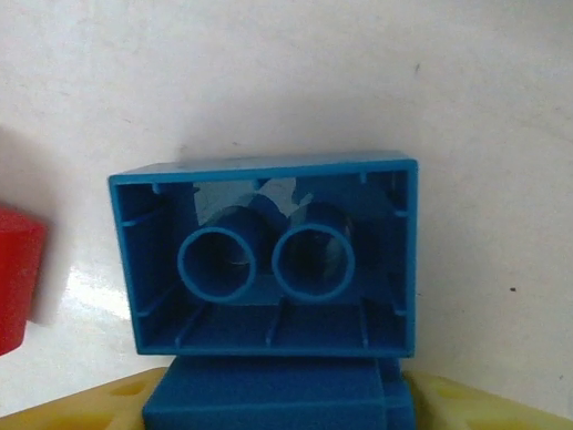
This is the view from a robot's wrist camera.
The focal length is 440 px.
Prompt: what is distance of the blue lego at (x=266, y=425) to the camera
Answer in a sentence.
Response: I'd say 6.7 cm.

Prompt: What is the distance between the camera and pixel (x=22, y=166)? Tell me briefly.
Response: Estimated at 9.5 cm.

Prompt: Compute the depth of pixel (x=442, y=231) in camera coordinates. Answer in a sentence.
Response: The camera is 8.7 cm from pixel (x=442, y=231).

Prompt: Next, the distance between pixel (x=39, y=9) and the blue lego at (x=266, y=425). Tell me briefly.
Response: approx 8.9 cm

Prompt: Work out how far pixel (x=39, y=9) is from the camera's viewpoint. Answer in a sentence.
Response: It's 8.7 cm away.

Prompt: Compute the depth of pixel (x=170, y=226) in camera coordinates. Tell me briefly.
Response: 8.6 cm or so.

